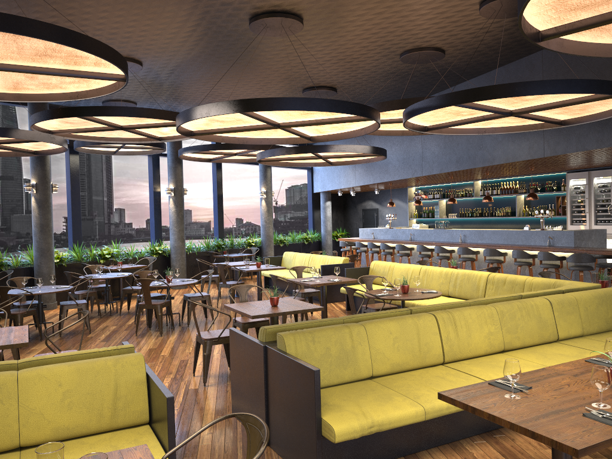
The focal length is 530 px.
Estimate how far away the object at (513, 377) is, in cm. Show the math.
Edge pixels: (512, 358), (512, 399)
Actual span ~ 22.6 cm
Span in pixels = 399 - 358 = 41 px
Depth = focal length * actual span / span in pixels = 530 * 22.6 / 41 = 292.1 cm
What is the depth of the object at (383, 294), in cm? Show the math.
Edge pixels: (374, 295), (390, 293)
Actual span ~ 21.6 cm
Span in pixels = sqrt((390 - 374)**2 + (295 - 293)**2) = 16 px
Depth = focal length * actual span / span in pixels = 530 * 21.6 / 16 = 715.5 cm
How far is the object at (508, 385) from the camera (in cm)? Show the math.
Edge pixels: (488, 381), (527, 391)
Actual span ~ 23.8 cm
Span in pixels = sqrt((527 - 488)**2 + (391 - 381)**2) = 40 px
Depth = focal length * actual span / span in pixels = 530 * 23.8 / 40 = 315.4 cm
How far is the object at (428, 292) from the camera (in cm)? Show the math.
Edge pixels: (418, 291), (437, 291)
Actual span ~ 24.5 cm
Span in pixels = 437 - 418 = 19 px
Depth = focal length * actual span / span in pixels = 530 * 24.5 / 19 = 683.4 cm
